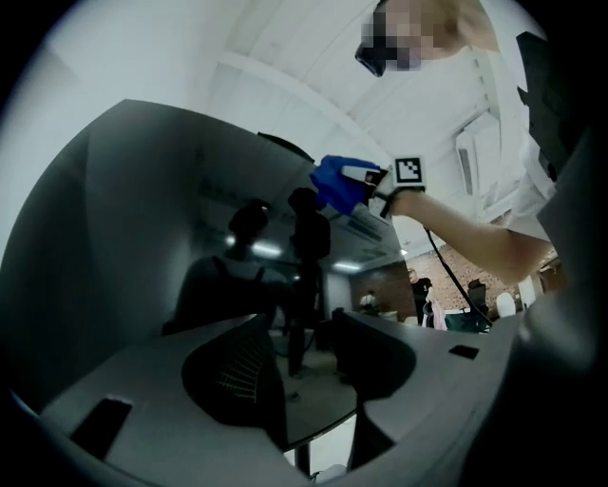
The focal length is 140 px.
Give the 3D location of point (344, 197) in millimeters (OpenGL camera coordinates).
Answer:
(99, 107, -325)

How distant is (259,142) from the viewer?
13.33 inches

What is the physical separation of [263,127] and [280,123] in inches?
7.54

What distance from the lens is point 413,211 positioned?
250 millimetres

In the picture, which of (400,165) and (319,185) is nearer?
(400,165)

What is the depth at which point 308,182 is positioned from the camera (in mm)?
386

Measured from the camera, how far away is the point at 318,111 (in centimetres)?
113.7

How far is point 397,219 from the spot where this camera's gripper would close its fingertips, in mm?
3404

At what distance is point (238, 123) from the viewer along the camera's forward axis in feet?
3.868

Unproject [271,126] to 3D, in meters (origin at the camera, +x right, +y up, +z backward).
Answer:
(-0.331, 1.225, -1.255)

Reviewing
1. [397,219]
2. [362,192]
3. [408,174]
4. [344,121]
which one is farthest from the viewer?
[397,219]

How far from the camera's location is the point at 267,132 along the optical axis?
1.319m

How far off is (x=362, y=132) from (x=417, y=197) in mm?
1392

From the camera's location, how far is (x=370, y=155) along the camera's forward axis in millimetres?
1574

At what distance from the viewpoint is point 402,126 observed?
1192 mm

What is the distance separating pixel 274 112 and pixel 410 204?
1579 mm

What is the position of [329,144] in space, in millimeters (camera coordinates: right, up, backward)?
(307, 1141, -1468)

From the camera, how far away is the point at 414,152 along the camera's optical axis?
1.460 metres

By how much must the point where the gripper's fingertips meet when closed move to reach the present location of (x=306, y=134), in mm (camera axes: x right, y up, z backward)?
(32, 1238, -1255)

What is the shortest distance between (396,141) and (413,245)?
11.767 feet

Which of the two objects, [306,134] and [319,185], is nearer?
[319,185]

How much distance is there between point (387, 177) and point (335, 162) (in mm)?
138

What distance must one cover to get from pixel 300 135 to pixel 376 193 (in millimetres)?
1541

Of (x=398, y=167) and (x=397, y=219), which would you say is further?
(x=397, y=219)

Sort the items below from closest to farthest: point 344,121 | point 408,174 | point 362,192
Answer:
point 408,174 → point 362,192 → point 344,121
